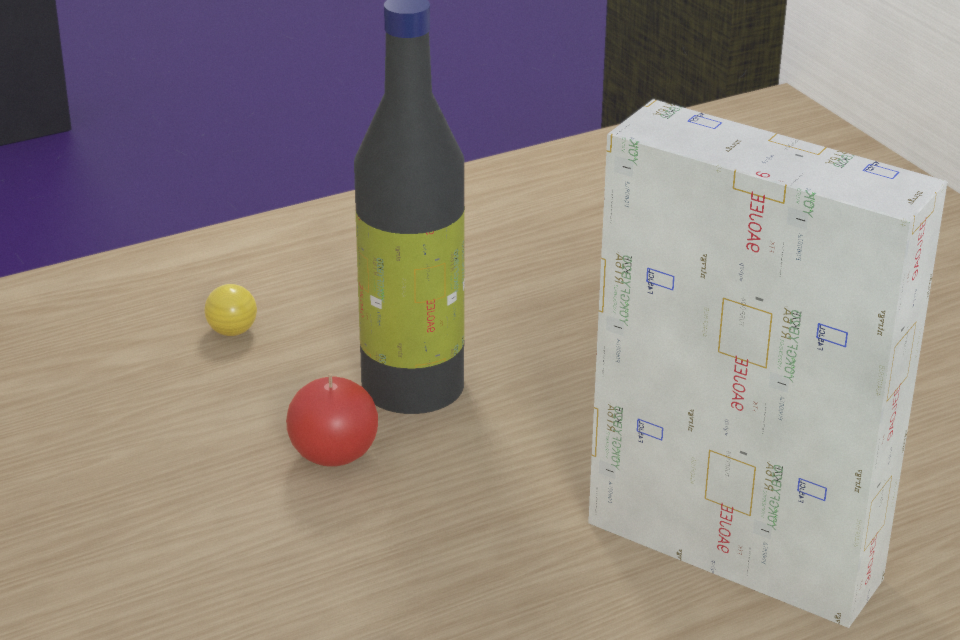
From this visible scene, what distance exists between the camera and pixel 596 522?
1240 millimetres

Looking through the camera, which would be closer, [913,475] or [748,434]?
[748,434]

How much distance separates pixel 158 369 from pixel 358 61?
6.921ft

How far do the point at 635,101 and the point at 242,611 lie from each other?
1.854 m

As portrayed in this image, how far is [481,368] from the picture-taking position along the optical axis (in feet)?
4.594

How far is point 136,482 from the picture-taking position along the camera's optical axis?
1.280 meters

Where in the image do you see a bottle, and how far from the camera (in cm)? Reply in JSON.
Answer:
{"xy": [410, 231], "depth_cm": 126.8}

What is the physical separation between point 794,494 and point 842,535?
0.123ft

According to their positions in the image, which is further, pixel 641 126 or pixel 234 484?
pixel 234 484

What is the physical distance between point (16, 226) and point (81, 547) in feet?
5.860

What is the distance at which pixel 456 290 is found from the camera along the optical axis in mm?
1315

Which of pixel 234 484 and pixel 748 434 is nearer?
pixel 748 434

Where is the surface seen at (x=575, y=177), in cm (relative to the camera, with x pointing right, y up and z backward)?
(8.5, 12.6, -165.5)

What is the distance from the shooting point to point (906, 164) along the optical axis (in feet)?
5.512

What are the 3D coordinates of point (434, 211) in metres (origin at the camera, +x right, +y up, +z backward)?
(-0.031, 0.073, -1.265)

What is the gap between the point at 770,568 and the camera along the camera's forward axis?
3.850 ft

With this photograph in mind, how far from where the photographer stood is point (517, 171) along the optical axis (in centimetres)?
166.4

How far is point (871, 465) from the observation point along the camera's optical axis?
109.3 cm
